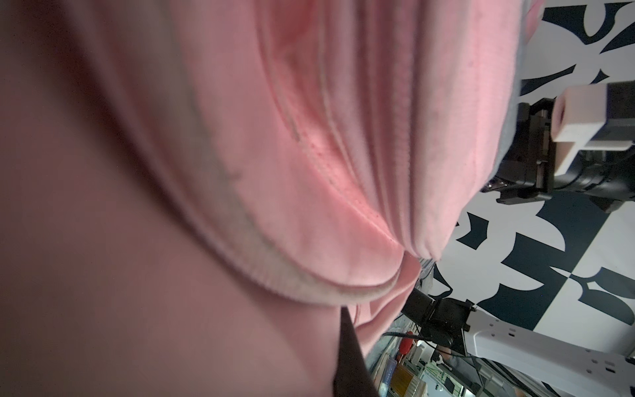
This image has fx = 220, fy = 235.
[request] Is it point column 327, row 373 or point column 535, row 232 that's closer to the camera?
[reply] point column 327, row 373
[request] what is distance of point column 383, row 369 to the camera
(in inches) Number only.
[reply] 24
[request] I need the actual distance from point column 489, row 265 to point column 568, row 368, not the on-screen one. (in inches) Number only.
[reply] 15
